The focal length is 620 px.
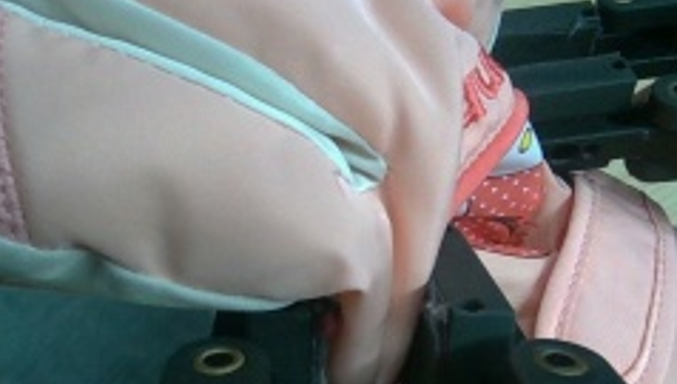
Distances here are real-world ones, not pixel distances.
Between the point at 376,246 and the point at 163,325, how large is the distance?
21.0cm

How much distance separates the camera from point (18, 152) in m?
0.06

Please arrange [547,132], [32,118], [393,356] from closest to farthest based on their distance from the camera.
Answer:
[32,118], [393,356], [547,132]

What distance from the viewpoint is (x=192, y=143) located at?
0.07 metres

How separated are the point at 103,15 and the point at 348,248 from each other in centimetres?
3.8

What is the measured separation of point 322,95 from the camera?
0.07m

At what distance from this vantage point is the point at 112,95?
0.218ft

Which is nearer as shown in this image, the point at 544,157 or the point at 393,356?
the point at 393,356

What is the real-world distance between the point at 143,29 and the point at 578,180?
0.303ft

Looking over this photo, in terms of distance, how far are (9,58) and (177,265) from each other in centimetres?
2.9

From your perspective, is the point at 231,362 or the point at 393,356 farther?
the point at 393,356

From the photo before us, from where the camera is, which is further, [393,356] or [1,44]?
[393,356]

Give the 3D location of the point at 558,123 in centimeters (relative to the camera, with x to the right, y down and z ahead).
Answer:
(4.3, -1.3, 12.5)

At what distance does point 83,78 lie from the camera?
6.6 cm

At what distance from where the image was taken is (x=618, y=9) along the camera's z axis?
14.2 centimetres

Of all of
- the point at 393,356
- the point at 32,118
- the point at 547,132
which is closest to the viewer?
the point at 32,118

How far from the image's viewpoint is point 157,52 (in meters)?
0.07

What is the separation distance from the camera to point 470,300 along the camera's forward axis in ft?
0.26

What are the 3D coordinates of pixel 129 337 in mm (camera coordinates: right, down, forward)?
(-90, 62, 256)

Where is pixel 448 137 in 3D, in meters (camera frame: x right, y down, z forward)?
(0.014, -0.007, 0.082)

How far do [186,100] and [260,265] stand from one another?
2.0 centimetres

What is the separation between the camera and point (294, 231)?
0.07 meters
